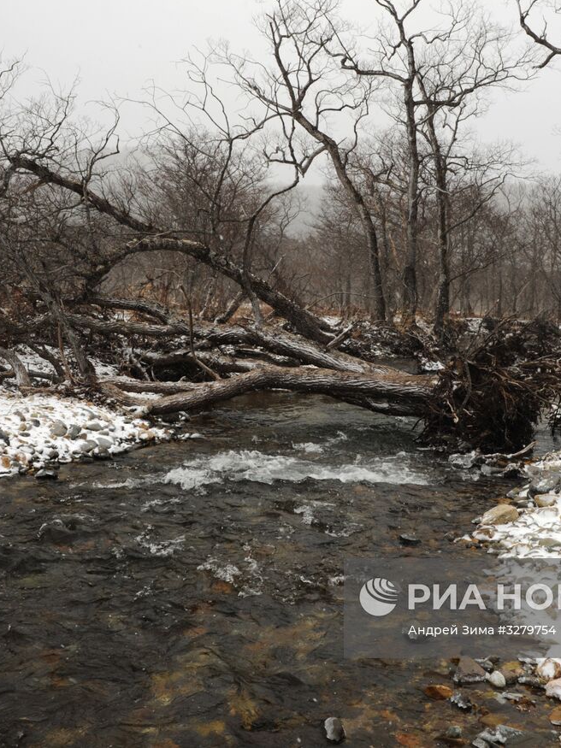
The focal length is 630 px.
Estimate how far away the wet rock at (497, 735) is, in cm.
290.8
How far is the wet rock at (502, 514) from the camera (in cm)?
566.8
